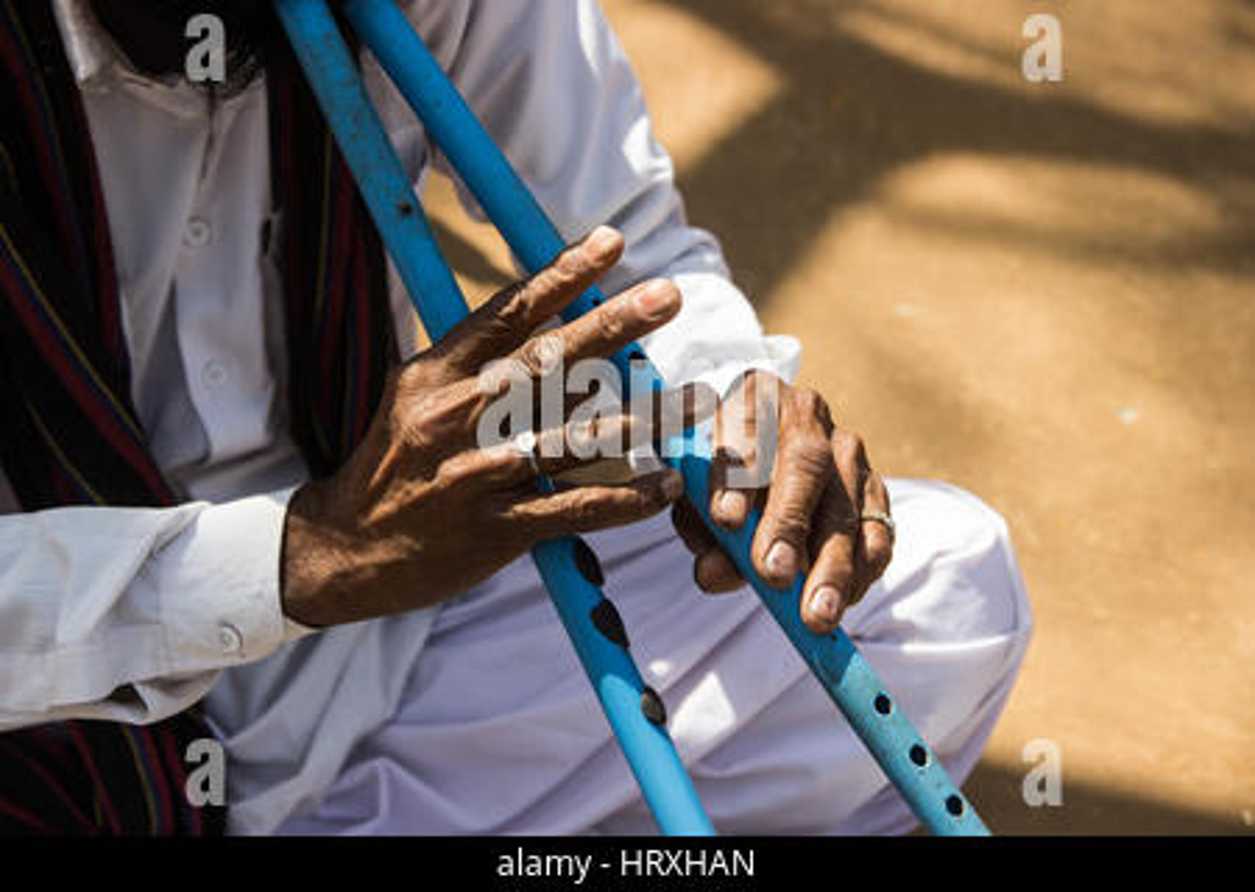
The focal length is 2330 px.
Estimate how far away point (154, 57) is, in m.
1.140
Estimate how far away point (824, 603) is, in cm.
103.9
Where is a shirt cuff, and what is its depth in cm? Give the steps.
Location: (227, 586)
Endpoints: (202, 667), (252, 497)
Apparent size = sqrt((252 - 202)^2 + (667 - 497)^2) = 177 px
Actual size ≈ 8.5 cm
Depth = focal length * actual size / apparent size = 2330 * 8.5 / 177 = 111.9 cm
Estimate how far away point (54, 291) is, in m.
1.145
